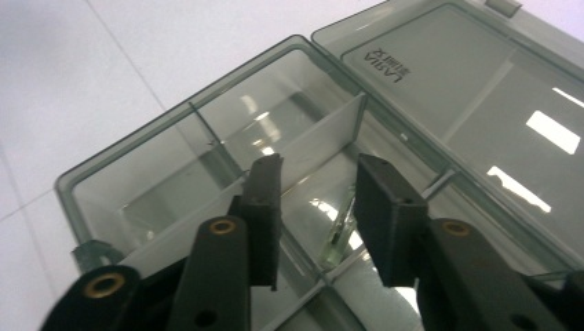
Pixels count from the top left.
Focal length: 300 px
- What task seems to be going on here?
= The gripper seems to be picking up or putting down a thin greenish item in a clear box with compartments.
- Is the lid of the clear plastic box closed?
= No, the lid is open.
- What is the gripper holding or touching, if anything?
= A thin greenish item is by the gripper's right finger, but it isn't clear whether the gripper is touching it.
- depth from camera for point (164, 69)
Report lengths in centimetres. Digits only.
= 20.0
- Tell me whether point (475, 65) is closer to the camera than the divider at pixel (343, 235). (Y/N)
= N.
